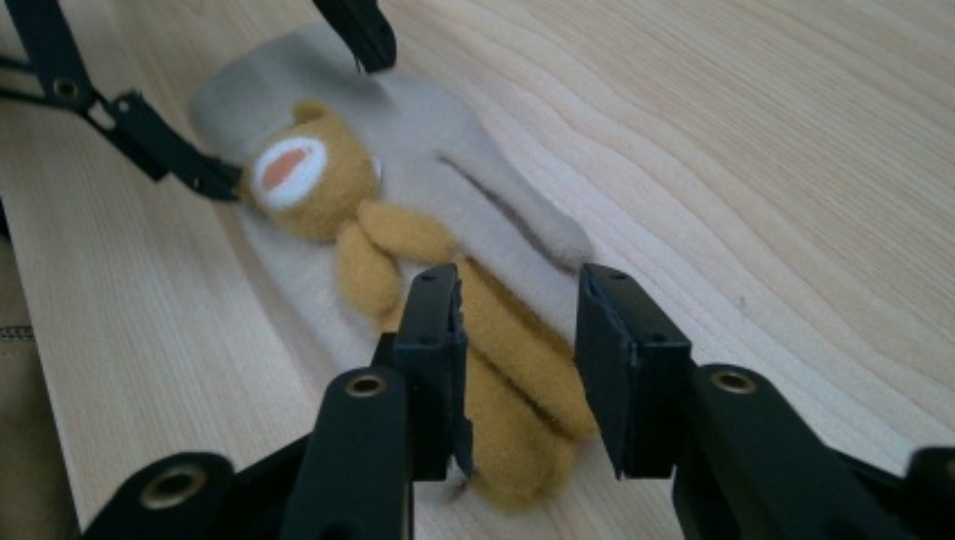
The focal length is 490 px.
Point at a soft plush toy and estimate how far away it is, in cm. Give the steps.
Pixel: (384, 183)
Endpoints: (323, 342), (510, 167)
Size in the image = √((510 − 323)² + (342 − 167)²) = 256 px
Real size ≈ 8.2 cm
Distance = focal length × real size ÷ size in the image = 490 × 8.2 ÷ 256 = 15.7 cm
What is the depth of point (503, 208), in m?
0.158
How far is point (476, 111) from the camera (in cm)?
21.6
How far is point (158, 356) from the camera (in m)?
0.182
